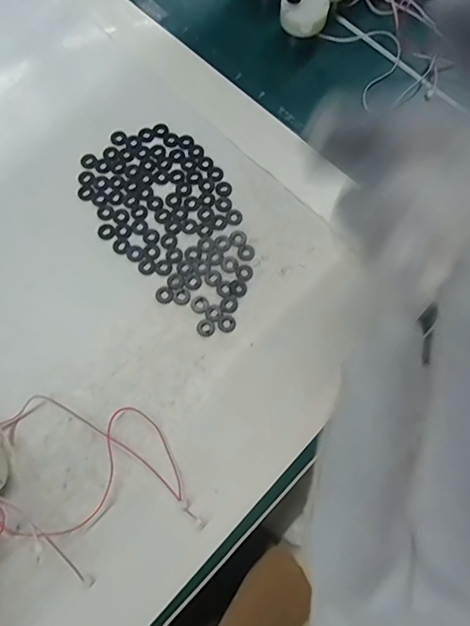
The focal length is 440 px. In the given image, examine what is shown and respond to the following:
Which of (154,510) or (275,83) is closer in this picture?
(154,510)

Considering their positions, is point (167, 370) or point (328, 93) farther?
point (328, 93)

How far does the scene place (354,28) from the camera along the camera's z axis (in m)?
0.319

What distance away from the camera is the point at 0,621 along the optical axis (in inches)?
8.60

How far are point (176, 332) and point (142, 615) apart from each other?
148 mm

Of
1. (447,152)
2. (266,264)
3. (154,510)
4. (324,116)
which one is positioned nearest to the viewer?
(447,152)

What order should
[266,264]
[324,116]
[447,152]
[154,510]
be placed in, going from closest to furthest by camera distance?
1. [447,152]
2. [154,510]
3. [266,264]
4. [324,116]

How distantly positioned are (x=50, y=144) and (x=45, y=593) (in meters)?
0.265

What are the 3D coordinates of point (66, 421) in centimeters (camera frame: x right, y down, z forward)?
(-9.5, 6.1, 24.6)

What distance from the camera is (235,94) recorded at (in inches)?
11.93

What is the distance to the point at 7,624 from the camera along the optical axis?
0.716 ft

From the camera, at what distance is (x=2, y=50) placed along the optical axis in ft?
1.001

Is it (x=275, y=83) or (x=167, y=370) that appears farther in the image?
(x=275, y=83)

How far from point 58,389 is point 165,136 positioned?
176 mm

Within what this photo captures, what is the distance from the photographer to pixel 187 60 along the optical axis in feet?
1.021

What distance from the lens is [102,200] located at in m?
0.281

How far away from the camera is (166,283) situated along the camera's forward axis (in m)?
0.267

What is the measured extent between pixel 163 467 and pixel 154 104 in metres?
0.237

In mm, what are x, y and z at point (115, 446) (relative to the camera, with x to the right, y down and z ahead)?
(-65, 73, 238)

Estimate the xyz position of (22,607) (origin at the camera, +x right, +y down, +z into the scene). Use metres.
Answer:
(-0.107, 0.149, 0.221)

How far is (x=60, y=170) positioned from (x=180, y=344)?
0.464 ft

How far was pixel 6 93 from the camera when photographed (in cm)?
29.8
